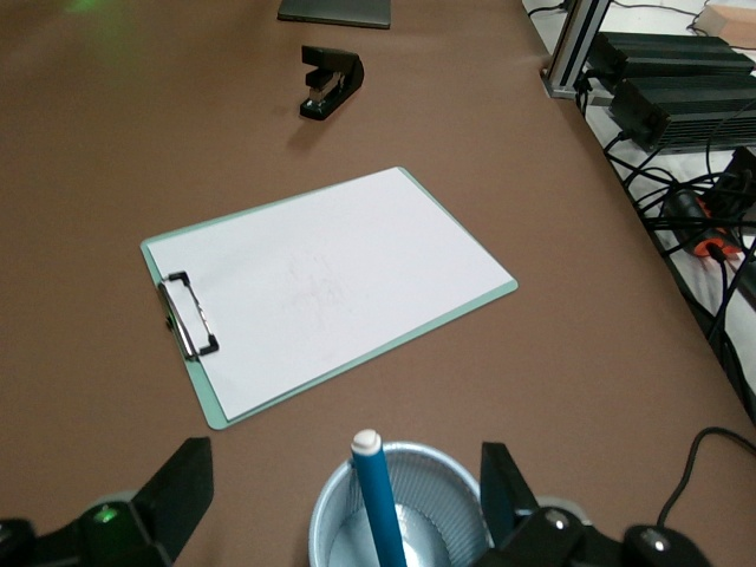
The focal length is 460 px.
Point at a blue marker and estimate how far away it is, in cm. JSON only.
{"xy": [380, 507], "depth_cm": 23.1}
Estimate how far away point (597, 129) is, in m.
0.697
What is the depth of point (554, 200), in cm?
55.7
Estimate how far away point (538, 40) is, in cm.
89.5
